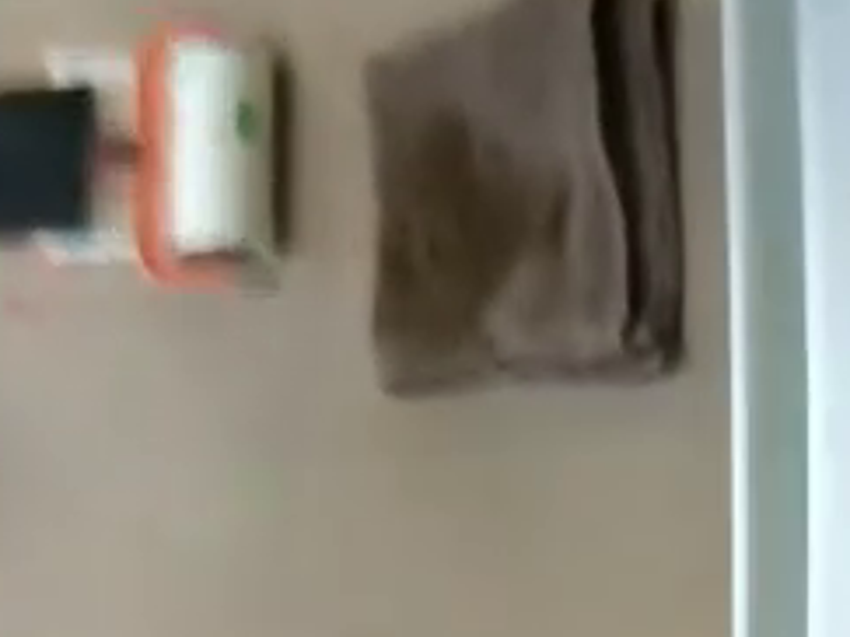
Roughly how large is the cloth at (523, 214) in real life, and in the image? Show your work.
Real size ≈ 15.1 cm
Edges: (513, 2), (532, 376)
Size in pixels = √((532 - 513)² + (376 - 2)²) = 374 px
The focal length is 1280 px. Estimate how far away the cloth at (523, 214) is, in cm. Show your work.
Depth = focal length · real size / size in pixels = 1280 · 15.1 / 374 = 51.7 cm
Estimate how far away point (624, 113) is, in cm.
47.4
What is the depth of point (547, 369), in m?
0.496
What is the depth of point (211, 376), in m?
0.660
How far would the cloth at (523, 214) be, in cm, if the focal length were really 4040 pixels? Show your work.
Depth = focal length · real size / size in pixels = 4040 · 15.1 / 374 = 163.1 cm
